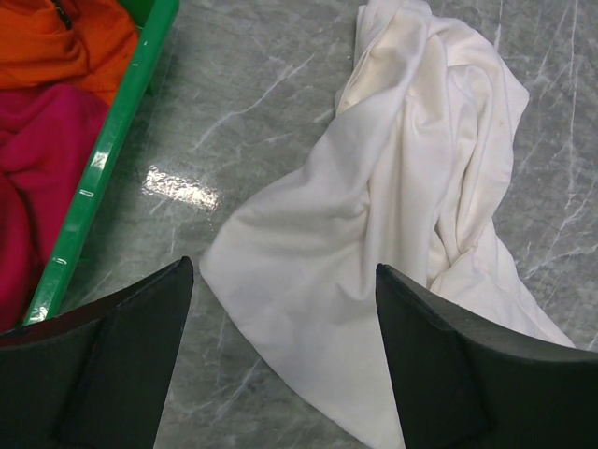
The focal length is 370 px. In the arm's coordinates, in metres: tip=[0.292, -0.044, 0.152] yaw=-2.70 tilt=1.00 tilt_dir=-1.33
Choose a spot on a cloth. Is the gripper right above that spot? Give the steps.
Cloth: pixel (399, 187)
Where the gripper would land: (236, 263)
Gap right in the picture ~ 0.122 m
Gap up in the picture ~ 0.062 m
Picture right, in the arm's axes = (cos(yaw), sin(yaw)) = (cos(-2.70), sin(-2.70)) = (-0.904, -0.427)
Picture up, in the arm's axes = (-sin(yaw), cos(yaw)) = (0.427, -0.904)
Move = gap right * picture right + gap up * picture up = 0.122 * (-0.904, -0.427) + 0.062 * (0.427, -0.904) = (-0.084, -0.108) m
New position = tip + move = (0.292, -0.044) + (-0.084, -0.108) = (0.208, -0.152) m
Length of the move = sqrt((-0.084)**2 + (-0.108)**2) = 0.137 m
Lined up (within 0.02 m)? 0.137 >= 0.02, so no
